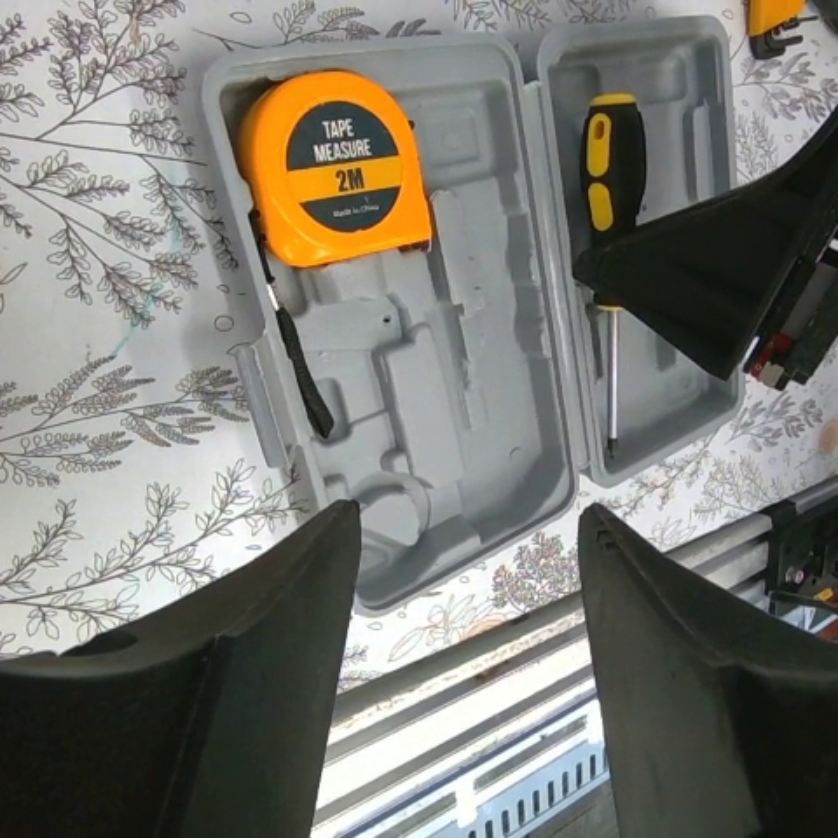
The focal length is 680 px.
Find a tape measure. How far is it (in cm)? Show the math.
Position in the image: (329, 161)
Opposite edges: (312, 74), (348, 259)
Size in the image = sqrt((348 - 312)^2 + (259 - 74)^2) = 188 px
Physical size: about 5.7 cm
Depth = focal length * physical size / size in the image = 680 * 5.7 / 188 = 20.6 cm
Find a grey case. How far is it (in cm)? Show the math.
Position in the image: (456, 353)
Opposite edges: (462, 35), (499, 549)
Size in the image = sqrt((499 - 462)^2 + (549 - 35)^2) = 515 px
Physical size: about 20.2 cm
Depth = focal length * physical size / size in the image = 680 * 20.2 / 515 = 26.7 cm
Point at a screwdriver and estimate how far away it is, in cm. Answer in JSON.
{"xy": [611, 173], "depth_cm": 27.2}
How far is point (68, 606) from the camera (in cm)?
22.3
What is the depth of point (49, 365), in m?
0.206
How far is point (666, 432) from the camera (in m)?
0.359
